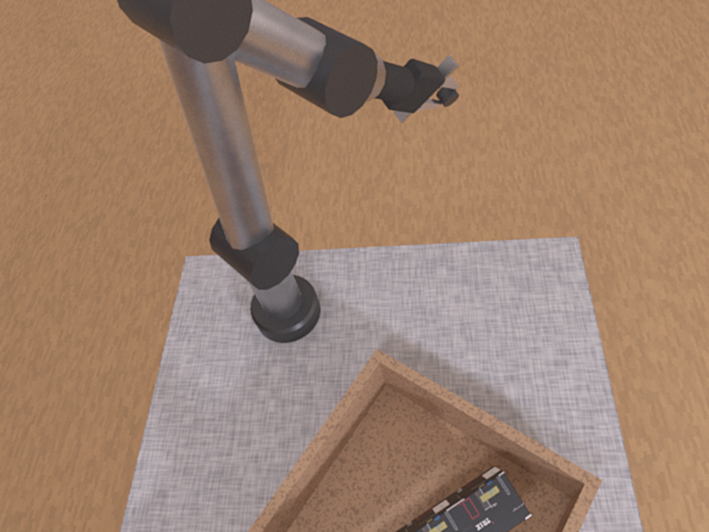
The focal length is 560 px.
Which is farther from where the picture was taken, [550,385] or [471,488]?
[550,385]

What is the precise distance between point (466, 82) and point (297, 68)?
1951 mm

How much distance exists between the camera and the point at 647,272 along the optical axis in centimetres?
170.0

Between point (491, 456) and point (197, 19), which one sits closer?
point (197, 19)

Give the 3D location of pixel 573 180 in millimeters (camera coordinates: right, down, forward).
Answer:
(758, -295, 1927)

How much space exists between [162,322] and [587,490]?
157.4 cm

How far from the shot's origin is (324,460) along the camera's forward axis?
0.616m

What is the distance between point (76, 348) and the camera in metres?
1.840

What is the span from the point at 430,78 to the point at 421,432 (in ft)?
1.349

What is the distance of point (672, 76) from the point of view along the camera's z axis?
2.127 m

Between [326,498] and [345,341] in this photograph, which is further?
[345,341]

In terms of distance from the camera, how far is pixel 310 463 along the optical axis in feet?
1.904

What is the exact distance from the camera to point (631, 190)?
187.1 cm

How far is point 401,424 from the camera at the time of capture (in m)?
0.659

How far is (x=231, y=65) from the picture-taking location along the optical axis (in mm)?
445

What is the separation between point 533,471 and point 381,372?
0.194 meters

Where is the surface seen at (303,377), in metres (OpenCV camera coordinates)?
(-0.065, 0.142, 0.712)

